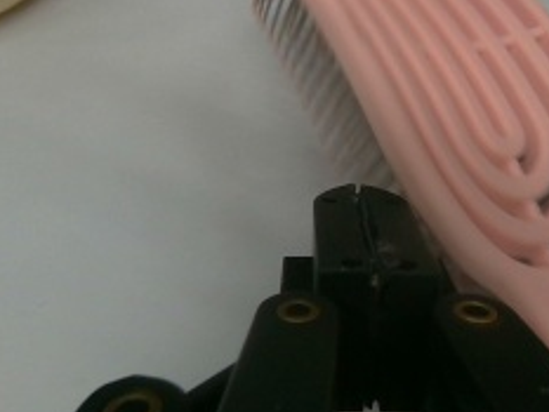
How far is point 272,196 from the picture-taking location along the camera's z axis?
0.463 feet

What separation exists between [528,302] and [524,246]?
0.011 meters

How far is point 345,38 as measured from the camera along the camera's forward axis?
0.109m

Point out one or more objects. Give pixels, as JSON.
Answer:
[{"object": "pink hairbrush", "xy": [479, 97]}]

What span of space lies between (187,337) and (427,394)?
66 millimetres

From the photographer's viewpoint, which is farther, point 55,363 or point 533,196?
point 55,363

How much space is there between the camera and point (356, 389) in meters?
0.077

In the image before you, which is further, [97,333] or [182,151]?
[182,151]

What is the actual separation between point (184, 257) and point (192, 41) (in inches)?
2.99

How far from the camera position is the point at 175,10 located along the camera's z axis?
176 millimetres

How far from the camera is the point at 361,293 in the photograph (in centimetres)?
7.6

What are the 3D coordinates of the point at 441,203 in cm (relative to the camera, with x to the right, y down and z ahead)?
(3.2, 0.0, 9.7)

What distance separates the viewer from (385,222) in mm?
87

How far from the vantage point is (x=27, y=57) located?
16.8 centimetres

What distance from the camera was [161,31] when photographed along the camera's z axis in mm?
171

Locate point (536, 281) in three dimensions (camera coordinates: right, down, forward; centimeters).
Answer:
(4.9, 1.4, 9.4)
